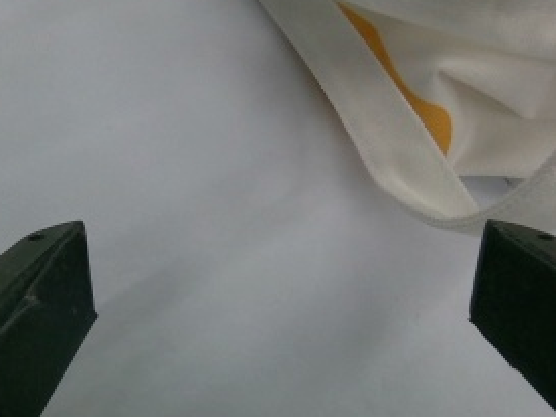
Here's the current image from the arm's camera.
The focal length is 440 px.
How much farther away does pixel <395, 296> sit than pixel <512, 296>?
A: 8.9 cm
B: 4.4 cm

A

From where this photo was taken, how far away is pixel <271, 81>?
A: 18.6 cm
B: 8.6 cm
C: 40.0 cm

A

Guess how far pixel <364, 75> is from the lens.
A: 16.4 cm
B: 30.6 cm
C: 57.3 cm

A

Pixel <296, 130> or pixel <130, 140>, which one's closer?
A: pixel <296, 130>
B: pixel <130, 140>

B

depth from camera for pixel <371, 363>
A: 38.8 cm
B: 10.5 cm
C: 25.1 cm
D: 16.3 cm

D

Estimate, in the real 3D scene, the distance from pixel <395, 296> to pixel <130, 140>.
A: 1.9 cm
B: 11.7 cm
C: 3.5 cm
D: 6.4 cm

B

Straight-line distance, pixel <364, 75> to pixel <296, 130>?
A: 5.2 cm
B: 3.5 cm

B

